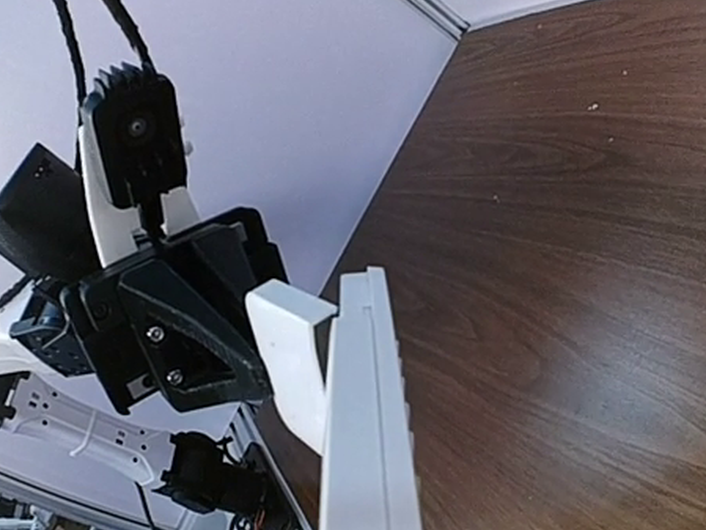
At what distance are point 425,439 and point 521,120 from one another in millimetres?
360

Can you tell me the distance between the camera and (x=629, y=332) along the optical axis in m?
0.342

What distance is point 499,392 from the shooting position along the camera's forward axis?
0.420 m

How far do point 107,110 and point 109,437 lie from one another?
0.454 meters

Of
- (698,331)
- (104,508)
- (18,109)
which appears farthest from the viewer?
(104,508)

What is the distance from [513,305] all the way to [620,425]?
0.526 feet

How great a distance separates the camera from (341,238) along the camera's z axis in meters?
0.842

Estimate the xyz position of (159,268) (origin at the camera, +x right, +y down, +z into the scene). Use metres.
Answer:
(-0.075, 0.001, 0.197)

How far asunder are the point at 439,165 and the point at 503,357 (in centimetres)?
31.6

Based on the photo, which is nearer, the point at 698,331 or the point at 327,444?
the point at 327,444

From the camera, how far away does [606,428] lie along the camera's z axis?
1.058 ft

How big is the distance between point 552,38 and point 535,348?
1.316 feet

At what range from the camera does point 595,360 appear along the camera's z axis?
357 mm

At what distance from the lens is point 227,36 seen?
0.722 metres

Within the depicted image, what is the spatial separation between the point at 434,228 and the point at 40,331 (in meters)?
0.439

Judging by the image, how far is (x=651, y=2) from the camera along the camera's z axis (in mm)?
461

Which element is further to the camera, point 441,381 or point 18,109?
point 18,109

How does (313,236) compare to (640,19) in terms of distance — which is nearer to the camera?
(640,19)

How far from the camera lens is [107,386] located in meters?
0.215

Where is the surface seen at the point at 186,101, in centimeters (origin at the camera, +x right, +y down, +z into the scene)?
(-23.9, -23.5, 71.7)

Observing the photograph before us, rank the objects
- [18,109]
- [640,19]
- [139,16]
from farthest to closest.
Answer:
[139,16] → [18,109] → [640,19]

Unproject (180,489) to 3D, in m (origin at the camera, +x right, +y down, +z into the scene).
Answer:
(-0.199, 0.257, 0.553)

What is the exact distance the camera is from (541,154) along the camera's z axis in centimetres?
51.3
